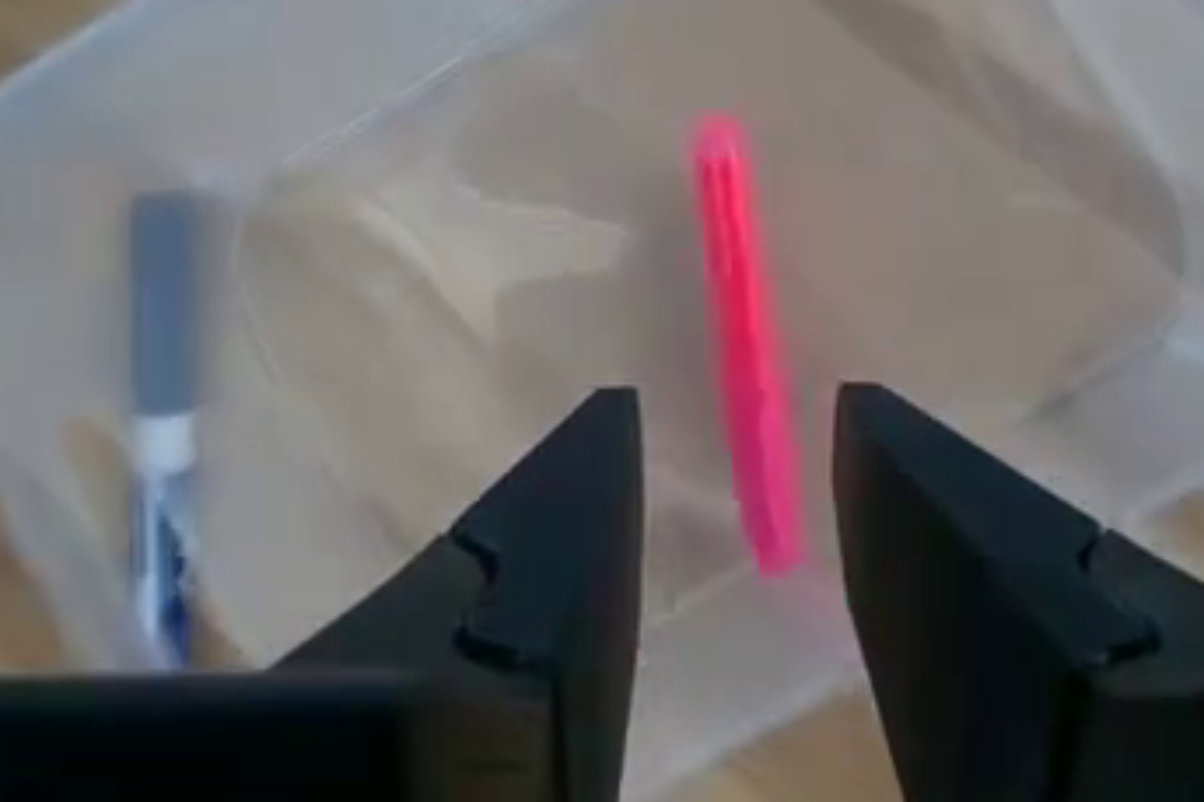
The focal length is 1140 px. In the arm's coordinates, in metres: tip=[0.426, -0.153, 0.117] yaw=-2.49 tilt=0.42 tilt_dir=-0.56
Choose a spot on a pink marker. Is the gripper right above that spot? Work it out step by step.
Pink marker: pixel (740, 341)
Going straight down, the gripper lands at: (783, 350)
Error right in the picture ≈ -0.009 m
Error up in the picture ≈ 0.002 m
Picture right, in the arm's axes = (cos(yaw), sin(yaw)) = (cos(-2.49), sin(-2.49)) = (-0.795, -0.606)
Picture up, in the arm's axes = (-sin(yaw), cos(yaw)) = (0.606, -0.795)
Move = error right * picture right + error up * picture up = -0.009 * (-0.795, -0.606) + 0.002 * (0.606, -0.795) = (0.008, 0.004) m
New position = tip + move = (0.426, -0.153) + (0.008, 0.004) = (0.434, -0.149) m
Length of the move = sqrt(0.008^2 + 0.004^2) = 0.009 m
Lined up (within 0.02 m)? 0.009 < 0.02, so yes
